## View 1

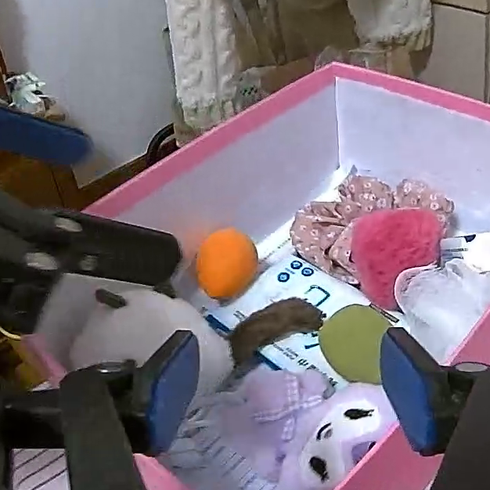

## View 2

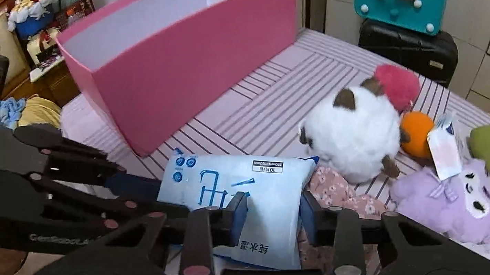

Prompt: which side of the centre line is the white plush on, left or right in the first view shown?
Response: left

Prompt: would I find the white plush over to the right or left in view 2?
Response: right

